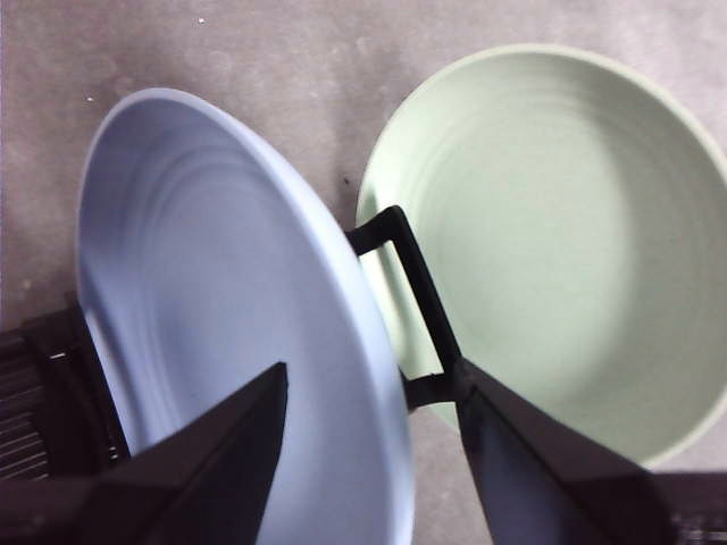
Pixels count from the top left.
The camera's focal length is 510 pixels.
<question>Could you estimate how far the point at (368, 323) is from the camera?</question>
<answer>12.6 centimeters.</answer>
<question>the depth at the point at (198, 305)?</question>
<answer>21.5 centimeters.</answer>
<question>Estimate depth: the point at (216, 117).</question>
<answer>14.5 centimeters.</answer>
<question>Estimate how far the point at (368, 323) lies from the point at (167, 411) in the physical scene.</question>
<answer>16.3 centimeters.</answer>
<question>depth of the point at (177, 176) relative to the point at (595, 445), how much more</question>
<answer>10.8 centimeters.</answer>
